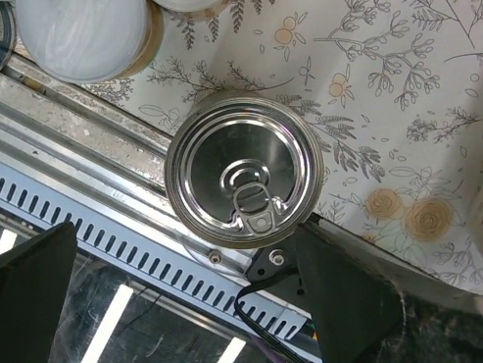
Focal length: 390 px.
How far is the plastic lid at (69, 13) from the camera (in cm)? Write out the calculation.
Physical span ≈ 7.5 cm
Edge pixels: (17, 13), (147, 13)
Span in the image = 147 − 17 = 130 px
Distance from the camera = focal length × physical span / span in the image = 390 × 7.5 / 130 = 22.5 cm
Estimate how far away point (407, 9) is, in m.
0.28
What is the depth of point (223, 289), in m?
0.35
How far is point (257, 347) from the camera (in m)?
0.37
